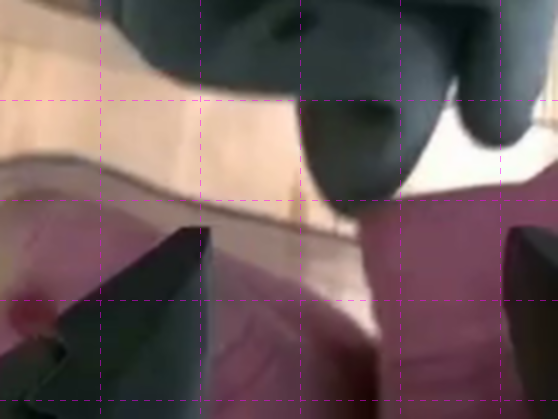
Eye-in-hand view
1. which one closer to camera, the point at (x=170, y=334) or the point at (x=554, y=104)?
The point at (x=170, y=334)
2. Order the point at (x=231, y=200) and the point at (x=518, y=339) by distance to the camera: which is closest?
The point at (x=518, y=339)
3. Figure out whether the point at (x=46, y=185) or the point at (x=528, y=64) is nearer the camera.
The point at (x=528, y=64)
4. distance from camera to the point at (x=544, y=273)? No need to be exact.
9 cm
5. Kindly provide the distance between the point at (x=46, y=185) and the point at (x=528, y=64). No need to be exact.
16 cm
